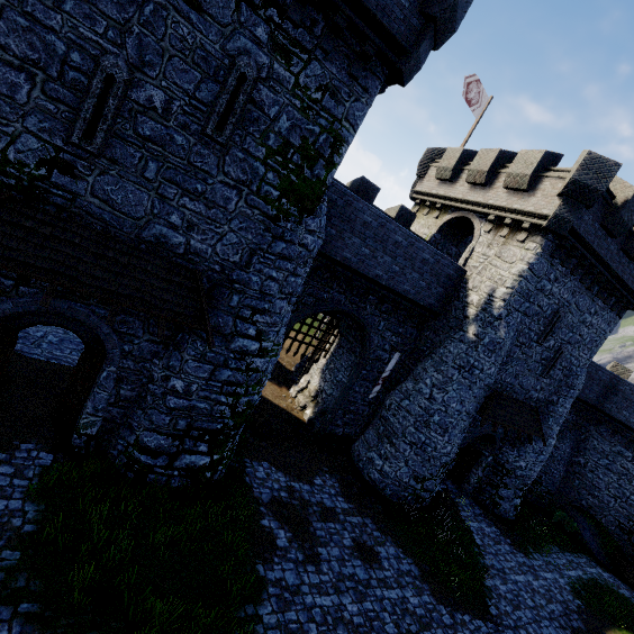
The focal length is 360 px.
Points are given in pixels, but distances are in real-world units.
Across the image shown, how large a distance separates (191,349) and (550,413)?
2025 cm

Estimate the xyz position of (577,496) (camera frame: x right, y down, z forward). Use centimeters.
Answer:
(1843, 1265, 2533)

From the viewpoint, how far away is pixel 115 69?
7.69 metres

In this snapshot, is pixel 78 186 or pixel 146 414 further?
pixel 146 414

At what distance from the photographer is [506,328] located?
631 inches

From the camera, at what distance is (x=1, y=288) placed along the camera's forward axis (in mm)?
8704

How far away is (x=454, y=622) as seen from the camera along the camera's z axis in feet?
40.1

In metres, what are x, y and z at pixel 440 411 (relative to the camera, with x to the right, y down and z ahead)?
(5.62, 4.31, 16.37)

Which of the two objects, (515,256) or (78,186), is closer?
(78,186)

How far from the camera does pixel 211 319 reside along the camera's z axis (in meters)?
10.6

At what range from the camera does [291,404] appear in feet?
69.7

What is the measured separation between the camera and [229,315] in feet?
35.1

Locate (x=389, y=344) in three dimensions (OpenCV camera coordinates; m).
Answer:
(3.78, 1.41, 18.59)

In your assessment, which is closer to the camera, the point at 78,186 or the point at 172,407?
the point at 78,186

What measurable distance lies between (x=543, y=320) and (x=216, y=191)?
53.1 ft

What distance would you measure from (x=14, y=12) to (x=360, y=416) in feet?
62.8

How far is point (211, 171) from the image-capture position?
9.29 meters

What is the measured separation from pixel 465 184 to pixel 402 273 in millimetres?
7294

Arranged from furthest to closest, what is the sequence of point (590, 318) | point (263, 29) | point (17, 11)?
point (590, 318)
point (263, 29)
point (17, 11)

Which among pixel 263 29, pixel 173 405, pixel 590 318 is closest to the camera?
pixel 263 29

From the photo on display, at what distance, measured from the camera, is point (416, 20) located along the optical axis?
9.11 m

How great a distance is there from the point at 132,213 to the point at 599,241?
18547mm

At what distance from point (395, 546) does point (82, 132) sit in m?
16.5
